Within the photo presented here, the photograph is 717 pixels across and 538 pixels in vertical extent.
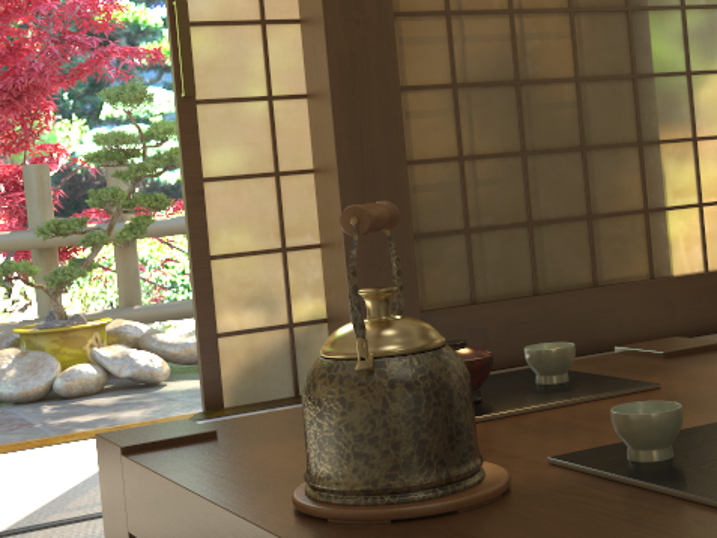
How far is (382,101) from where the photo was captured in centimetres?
431

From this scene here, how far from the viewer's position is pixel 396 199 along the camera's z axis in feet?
14.2

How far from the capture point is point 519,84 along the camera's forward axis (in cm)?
464

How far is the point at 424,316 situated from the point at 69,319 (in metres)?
2.21

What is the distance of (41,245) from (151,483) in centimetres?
510

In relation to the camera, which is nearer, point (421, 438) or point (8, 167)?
point (421, 438)

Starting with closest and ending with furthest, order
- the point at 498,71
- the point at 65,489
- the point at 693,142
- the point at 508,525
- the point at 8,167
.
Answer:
the point at 508,525
the point at 65,489
the point at 498,71
the point at 693,142
the point at 8,167

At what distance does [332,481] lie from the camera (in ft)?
4.21

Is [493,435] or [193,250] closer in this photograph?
[493,435]

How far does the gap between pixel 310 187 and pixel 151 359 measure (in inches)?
63.3

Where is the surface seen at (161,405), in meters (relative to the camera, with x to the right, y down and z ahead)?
(-0.75, 0.52, 5.17)

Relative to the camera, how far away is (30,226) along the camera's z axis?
21.8 feet

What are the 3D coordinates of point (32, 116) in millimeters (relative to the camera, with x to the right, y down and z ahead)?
(-1865, -876, 7673)

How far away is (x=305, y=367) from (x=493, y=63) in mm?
1232

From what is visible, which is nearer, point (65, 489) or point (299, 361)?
point (65, 489)

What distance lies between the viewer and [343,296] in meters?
4.31

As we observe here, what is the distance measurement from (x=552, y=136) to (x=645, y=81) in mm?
467

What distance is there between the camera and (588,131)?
4770mm

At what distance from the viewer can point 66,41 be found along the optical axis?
272 inches

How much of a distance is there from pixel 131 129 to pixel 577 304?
639 cm

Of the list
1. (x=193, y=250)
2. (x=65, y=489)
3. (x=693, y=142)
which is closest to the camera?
(x=65, y=489)

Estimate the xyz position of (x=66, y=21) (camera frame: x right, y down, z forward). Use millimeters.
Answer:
(-1500, -1275, 6868)

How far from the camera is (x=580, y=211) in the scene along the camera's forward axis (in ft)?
15.6
